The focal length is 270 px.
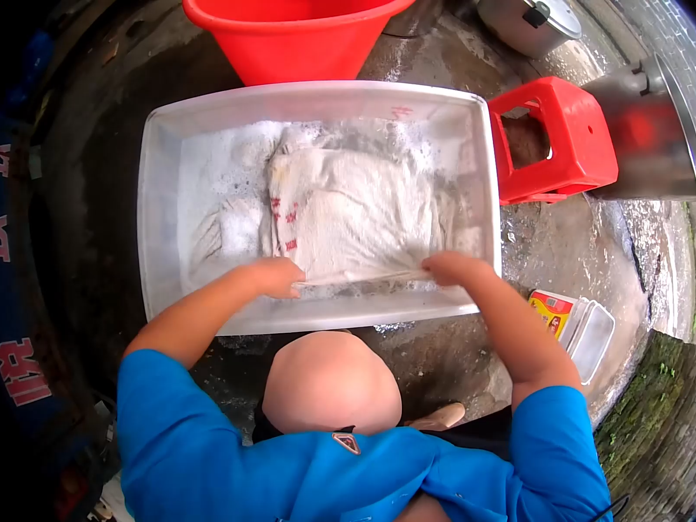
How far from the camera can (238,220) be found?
0.532 m

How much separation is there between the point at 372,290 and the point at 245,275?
0.278m

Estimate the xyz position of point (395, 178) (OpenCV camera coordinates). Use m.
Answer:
(0.102, -0.181, 0.559)

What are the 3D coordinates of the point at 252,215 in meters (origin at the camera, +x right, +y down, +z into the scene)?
(-0.204, -0.097, 0.540)

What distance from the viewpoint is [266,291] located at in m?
0.413

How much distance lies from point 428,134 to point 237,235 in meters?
0.478

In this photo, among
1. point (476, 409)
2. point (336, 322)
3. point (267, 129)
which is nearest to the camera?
point (336, 322)

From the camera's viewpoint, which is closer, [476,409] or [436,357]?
[436,357]

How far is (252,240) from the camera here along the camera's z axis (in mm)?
546

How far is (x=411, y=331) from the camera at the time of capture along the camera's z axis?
2.103 feet

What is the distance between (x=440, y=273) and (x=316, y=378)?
1.013ft

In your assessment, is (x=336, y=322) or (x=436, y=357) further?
(x=436, y=357)

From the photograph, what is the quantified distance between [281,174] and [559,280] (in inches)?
35.14

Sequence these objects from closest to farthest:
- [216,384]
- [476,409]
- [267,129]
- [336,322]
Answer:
[336,322], [267,129], [216,384], [476,409]

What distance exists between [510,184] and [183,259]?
0.805 meters

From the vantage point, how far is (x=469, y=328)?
2.147ft

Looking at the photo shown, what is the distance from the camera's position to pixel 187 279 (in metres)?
0.528

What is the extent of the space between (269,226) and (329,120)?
268mm

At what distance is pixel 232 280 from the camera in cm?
37.1

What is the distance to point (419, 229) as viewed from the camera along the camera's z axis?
553 mm

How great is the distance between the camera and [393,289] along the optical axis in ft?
1.903

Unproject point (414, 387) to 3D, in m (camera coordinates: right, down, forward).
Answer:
(0.180, 0.349, 0.663)
